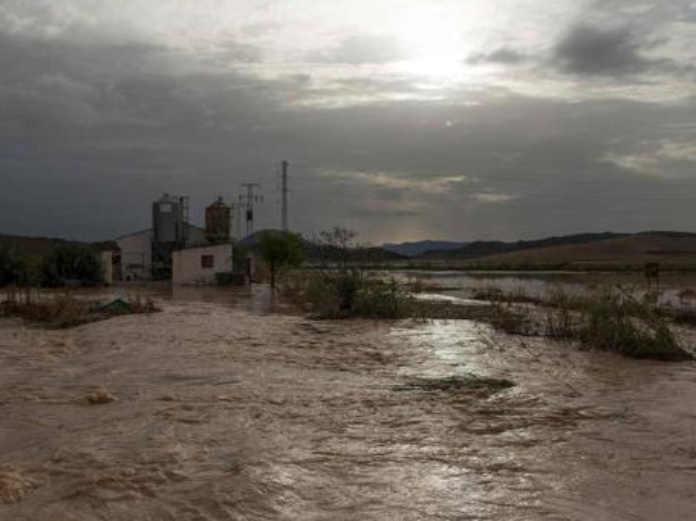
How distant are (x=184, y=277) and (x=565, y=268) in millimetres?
49441

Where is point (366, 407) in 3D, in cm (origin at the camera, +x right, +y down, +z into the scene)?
(22, 178, 925)

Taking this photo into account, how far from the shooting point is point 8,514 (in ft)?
17.4

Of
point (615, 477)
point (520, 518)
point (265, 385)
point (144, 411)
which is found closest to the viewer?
point (520, 518)

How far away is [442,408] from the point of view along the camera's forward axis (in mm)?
9277

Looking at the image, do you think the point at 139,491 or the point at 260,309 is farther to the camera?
the point at 260,309

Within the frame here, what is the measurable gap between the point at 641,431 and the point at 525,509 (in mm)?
3140

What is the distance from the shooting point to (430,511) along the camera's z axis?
220 inches

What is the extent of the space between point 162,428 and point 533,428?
397 centimetres

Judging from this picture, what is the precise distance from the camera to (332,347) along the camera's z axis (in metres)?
15.1

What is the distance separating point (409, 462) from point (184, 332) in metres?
11.6

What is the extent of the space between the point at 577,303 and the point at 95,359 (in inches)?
411

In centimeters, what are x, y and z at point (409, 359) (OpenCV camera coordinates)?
(107, 175, 1348)

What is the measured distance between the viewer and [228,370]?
12.0 m

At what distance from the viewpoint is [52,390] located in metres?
10.1

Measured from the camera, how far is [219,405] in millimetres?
9271

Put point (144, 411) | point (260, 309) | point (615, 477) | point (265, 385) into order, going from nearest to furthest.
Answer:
1. point (615, 477)
2. point (144, 411)
3. point (265, 385)
4. point (260, 309)

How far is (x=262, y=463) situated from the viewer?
6.71m

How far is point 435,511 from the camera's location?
559cm

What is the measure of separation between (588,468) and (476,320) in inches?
566

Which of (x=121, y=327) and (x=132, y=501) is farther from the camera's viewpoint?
(x=121, y=327)

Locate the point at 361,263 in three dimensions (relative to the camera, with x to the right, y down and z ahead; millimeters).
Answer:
(409, 94, 23119)

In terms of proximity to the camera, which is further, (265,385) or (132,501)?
(265,385)
